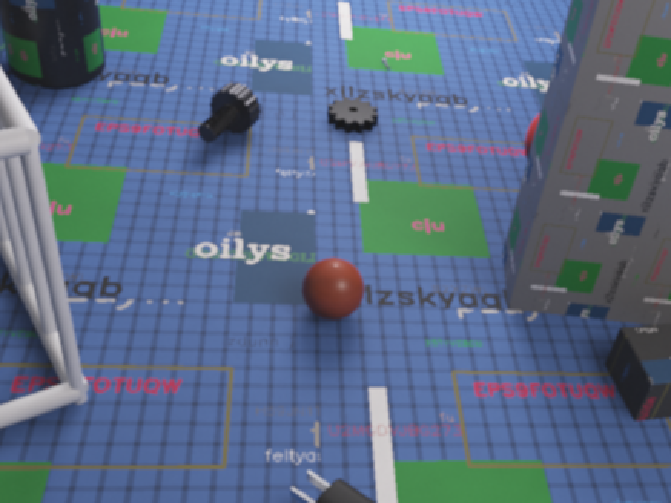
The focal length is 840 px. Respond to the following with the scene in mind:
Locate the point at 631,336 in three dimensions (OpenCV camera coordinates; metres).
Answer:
(0.182, 0.052, 0.501)

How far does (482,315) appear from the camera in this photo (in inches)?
21.99

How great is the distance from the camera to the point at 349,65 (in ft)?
2.644

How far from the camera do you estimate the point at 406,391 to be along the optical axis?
50.3cm

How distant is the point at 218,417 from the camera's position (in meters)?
0.479

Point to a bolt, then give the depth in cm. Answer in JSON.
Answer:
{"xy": [231, 112], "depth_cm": 67.8}

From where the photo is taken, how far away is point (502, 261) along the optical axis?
603 millimetres

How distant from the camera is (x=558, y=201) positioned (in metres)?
0.502

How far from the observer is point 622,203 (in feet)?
1.637

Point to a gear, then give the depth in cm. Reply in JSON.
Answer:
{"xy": [352, 115], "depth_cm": 71.7}

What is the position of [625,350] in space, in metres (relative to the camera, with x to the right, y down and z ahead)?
(0.179, 0.061, 0.502)

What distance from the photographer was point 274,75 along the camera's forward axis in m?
0.778
